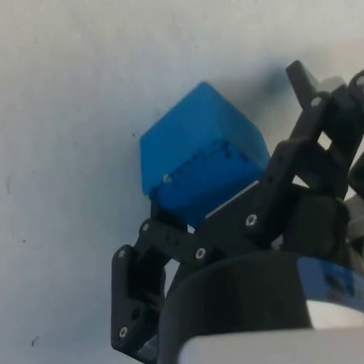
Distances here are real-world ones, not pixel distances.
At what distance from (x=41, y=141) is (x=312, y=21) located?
0.500 ft

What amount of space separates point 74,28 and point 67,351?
28.9 centimetres

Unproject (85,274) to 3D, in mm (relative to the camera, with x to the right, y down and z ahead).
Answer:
(-70, 67, 332)

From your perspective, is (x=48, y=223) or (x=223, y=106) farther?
(x=48, y=223)

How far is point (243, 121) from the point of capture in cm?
25.0

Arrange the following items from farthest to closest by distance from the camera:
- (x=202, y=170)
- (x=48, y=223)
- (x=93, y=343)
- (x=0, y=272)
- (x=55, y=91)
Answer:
(x=93, y=343) → (x=0, y=272) → (x=48, y=223) → (x=55, y=91) → (x=202, y=170)

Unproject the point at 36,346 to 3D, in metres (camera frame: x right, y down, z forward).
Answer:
(-0.124, 0.140, 0.388)

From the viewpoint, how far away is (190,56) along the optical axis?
9.09 inches

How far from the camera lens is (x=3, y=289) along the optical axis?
1.095 feet

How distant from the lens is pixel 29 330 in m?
0.371

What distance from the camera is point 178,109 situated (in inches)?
9.49

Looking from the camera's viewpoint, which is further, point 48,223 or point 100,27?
point 48,223

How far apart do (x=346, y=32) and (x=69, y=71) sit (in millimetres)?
137

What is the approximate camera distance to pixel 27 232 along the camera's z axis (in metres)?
0.298

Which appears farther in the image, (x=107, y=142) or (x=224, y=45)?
(x=107, y=142)

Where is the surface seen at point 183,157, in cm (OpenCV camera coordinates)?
(0.1, -1.1, 21.3)

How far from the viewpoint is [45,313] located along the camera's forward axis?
35.8cm

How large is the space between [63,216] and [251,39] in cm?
15.7

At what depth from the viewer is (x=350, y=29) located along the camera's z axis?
231 millimetres

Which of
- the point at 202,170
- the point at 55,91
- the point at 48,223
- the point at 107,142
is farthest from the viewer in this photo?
the point at 48,223

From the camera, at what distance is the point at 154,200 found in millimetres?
224

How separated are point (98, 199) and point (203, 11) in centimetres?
13.0

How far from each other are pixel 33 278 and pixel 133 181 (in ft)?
0.380
